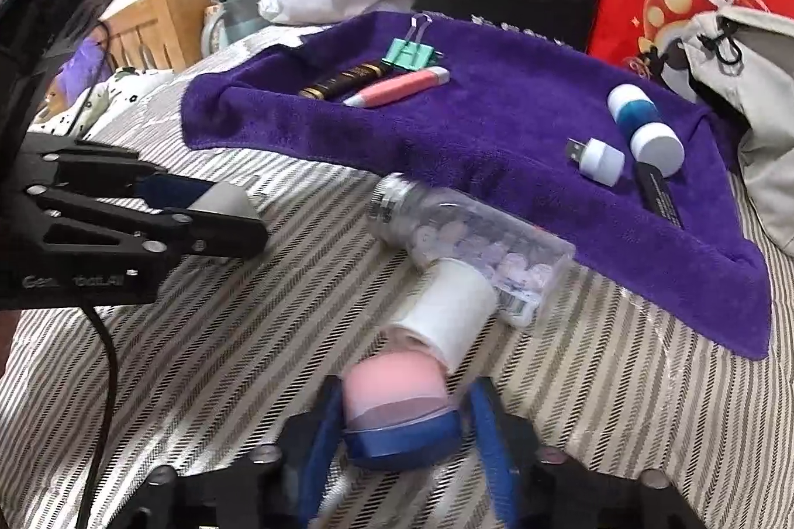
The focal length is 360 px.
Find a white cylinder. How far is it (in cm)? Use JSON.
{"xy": [441, 317], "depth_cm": 11.3}
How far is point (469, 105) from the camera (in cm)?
22.5
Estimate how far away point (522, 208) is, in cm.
15.1
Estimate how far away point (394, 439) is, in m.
0.098
